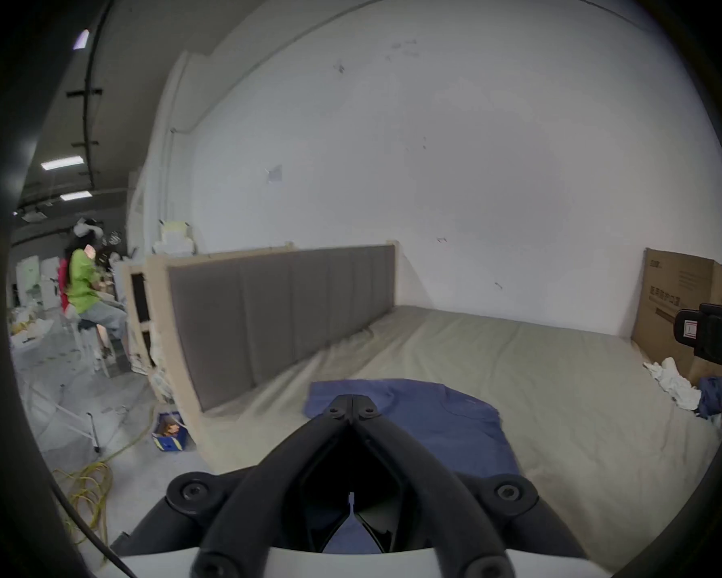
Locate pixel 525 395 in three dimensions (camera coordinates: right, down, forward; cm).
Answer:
(44.9, 28.0, 47.1)

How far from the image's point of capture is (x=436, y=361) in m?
0.696

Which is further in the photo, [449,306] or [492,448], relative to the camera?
[449,306]

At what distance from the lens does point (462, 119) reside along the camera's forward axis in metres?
0.973

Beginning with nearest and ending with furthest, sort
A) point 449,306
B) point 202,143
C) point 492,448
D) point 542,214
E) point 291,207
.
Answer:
point 492,448
point 542,214
point 449,306
point 291,207
point 202,143

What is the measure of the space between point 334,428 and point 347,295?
2.658ft

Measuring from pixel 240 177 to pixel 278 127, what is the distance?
0.709m

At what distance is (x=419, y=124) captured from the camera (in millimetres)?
1103

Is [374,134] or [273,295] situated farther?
[374,134]

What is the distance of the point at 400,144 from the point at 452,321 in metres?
1.047

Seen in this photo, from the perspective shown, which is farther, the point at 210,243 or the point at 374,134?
the point at 210,243

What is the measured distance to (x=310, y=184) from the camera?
1.569m

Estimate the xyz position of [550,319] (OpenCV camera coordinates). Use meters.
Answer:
(1.003, 0.151, 0.935)

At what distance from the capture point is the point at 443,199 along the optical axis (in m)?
1.146

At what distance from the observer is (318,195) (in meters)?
1.555

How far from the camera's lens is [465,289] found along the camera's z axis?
1172mm

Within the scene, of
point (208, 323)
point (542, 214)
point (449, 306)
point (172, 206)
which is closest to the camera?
point (208, 323)

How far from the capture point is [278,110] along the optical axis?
161.3cm

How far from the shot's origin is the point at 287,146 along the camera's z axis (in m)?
1.628

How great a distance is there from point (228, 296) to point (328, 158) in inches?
53.72

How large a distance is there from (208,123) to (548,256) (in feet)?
13.987

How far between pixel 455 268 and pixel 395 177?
63.2 cm

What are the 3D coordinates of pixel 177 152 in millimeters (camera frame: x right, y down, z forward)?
(-3193, -2456, 2701)
